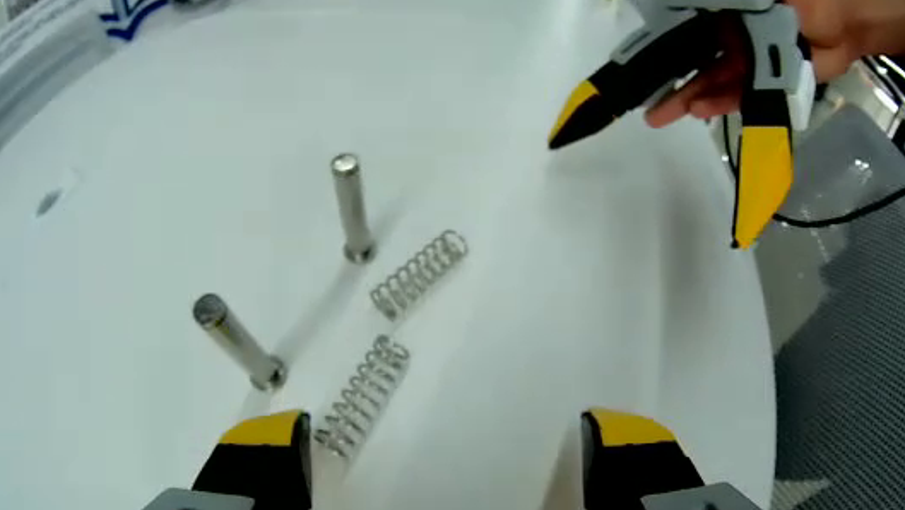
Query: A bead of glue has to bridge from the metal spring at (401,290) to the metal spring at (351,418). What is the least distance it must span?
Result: 0.010 meters.
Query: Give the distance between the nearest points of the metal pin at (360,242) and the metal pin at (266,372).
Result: 0.060 meters.
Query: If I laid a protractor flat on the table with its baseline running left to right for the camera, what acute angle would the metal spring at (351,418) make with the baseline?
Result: 64 deg.
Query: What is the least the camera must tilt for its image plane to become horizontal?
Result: 38 deg.
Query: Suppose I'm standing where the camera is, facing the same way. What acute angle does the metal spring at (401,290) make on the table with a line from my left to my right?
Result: 49 deg.
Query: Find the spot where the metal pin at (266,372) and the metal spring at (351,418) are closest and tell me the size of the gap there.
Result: 0.023 meters.
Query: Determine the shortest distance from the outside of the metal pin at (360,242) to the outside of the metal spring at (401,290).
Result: 0.015 meters.
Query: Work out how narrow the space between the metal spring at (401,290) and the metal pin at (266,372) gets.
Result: 0.049 meters.
